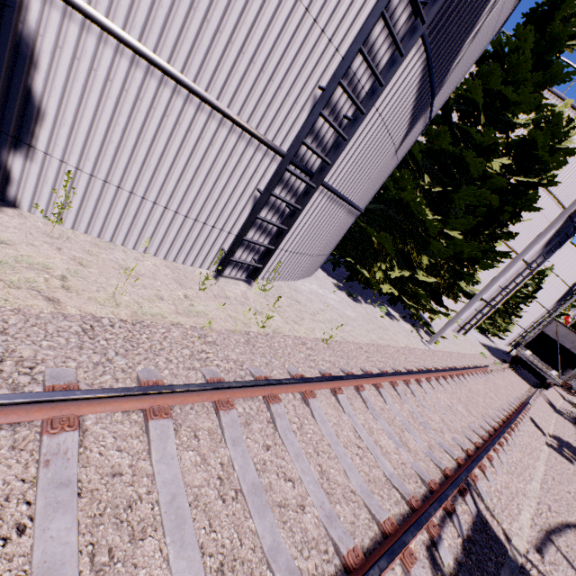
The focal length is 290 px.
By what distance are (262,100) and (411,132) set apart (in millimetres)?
5123

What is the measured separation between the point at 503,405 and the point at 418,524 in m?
10.4

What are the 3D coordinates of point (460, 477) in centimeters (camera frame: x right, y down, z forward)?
(282, 310, 471)

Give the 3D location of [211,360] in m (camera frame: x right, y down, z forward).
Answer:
(-1.03, 0.99, 3.92)

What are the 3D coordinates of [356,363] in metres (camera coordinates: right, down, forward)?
(1.55, 1.69, 6.47)

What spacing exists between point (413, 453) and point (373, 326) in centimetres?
533

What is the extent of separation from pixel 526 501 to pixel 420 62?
31.1 ft

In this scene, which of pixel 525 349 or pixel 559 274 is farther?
pixel 559 274

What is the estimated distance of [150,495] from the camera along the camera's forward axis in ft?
7.58

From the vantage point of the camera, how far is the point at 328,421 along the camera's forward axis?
430 centimetres

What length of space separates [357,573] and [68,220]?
19.1 feet

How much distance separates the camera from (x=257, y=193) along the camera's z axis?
559 cm

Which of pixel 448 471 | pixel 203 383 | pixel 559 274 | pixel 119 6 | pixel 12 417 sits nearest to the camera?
pixel 12 417

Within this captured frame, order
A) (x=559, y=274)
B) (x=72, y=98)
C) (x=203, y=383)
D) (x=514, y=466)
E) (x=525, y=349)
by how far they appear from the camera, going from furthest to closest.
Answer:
(x=559, y=274)
(x=525, y=349)
(x=514, y=466)
(x=72, y=98)
(x=203, y=383)

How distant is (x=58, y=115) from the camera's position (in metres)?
3.83

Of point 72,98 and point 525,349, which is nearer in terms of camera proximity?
point 72,98

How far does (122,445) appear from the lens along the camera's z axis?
8.11ft

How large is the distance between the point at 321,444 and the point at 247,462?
1255 millimetres

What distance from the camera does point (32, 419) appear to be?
7.15 feet

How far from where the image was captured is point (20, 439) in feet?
6.97

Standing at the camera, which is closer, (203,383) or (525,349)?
(203,383)

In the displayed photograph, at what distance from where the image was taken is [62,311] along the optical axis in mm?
3342

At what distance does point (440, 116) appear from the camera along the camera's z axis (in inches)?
413
